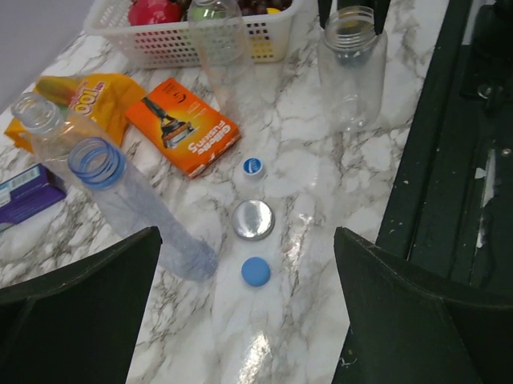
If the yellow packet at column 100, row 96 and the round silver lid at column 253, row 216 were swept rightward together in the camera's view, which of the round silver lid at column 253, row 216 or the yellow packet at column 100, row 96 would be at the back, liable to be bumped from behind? the yellow packet
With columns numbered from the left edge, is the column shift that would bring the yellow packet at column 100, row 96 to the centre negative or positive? positive
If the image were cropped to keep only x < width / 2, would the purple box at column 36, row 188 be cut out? no
